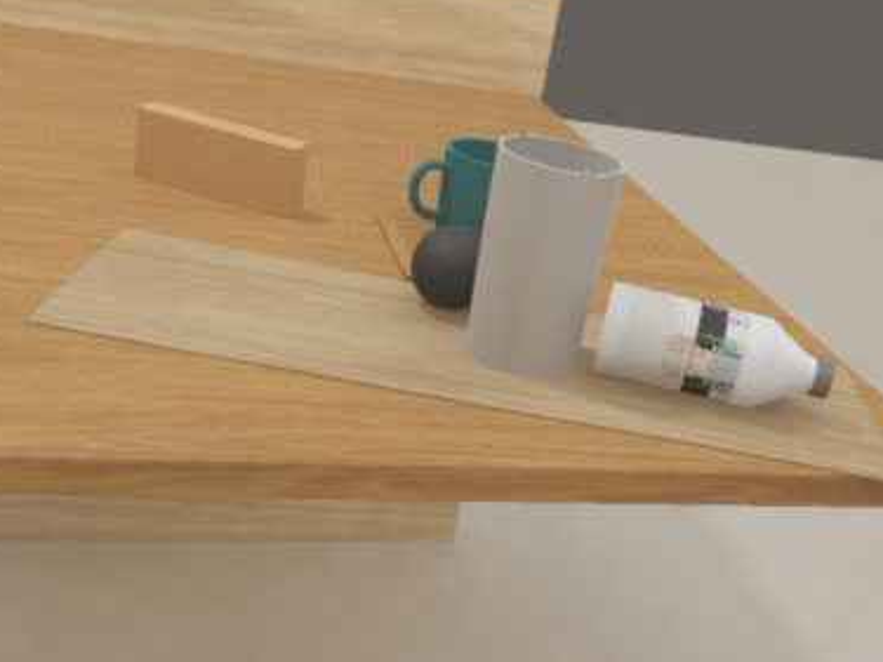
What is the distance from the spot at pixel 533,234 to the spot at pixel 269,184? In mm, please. Approximately 354 millimeters.
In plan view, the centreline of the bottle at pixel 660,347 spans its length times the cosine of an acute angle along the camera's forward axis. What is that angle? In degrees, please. Approximately 82 degrees.
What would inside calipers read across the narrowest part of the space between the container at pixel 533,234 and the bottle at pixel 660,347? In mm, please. Approximately 12 millimeters.
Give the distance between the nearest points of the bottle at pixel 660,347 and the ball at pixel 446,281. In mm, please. Approximately 95 millimeters.
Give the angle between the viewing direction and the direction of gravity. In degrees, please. Approximately 67 degrees.
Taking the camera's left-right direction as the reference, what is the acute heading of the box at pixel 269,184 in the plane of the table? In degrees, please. Approximately 20 degrees.
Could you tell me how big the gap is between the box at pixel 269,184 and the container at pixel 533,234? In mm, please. Approximately 259 millimeters.
